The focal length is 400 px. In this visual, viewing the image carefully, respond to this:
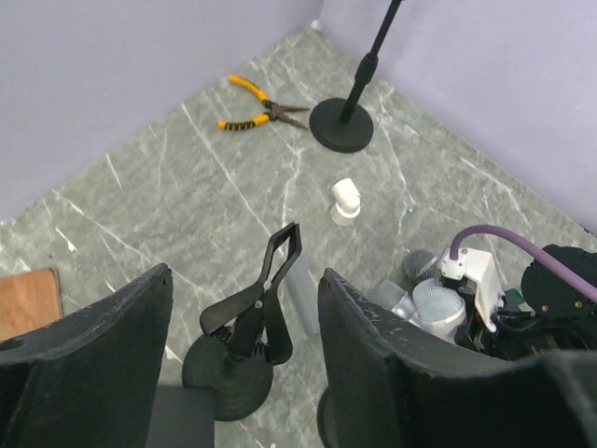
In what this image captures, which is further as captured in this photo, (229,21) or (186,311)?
(229,21)

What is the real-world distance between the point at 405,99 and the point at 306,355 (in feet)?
1.653

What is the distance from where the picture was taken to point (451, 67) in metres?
0.720

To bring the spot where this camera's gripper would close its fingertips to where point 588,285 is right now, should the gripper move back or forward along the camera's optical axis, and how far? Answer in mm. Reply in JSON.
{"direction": "forward", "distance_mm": 142}

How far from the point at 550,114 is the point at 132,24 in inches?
24.78

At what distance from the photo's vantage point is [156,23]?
1.640ft

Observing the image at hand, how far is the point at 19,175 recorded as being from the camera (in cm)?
47.8

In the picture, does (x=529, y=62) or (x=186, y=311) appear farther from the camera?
(x=529, y=62)

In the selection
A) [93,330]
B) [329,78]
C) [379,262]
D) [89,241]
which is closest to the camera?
[93,330]

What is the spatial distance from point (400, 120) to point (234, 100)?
29.7cm

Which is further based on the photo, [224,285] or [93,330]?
[224,285]

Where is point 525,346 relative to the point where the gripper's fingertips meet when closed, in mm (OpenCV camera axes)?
(222, 92, 229)

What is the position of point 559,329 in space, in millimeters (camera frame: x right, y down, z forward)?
(217, 89, 354)

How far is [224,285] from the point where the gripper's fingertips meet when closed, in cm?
39.9

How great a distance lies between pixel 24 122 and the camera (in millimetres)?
437

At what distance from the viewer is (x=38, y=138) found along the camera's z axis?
0.468 m

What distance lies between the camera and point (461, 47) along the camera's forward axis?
687 mm

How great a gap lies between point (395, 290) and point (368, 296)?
0.040 metres

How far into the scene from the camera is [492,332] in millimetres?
391

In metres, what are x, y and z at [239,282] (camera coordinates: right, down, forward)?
(-0.081, 0.079, 0.540)

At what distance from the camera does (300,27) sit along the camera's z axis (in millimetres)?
795

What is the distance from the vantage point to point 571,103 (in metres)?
0.637

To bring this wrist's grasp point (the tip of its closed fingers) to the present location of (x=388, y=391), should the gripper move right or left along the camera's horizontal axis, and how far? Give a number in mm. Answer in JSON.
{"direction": "right", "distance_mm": 35}

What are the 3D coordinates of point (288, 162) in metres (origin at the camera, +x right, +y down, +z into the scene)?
(-0.017, -0.097, 0.644)

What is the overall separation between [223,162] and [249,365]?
30.4 cm

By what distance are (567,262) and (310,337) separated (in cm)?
30.5

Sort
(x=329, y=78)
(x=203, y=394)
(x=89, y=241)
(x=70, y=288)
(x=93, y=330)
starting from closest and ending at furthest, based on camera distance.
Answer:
(x=93, y=330), (x=203, y=394), (x=70, y=288), (x=89, y=241), (x=329, y=78)
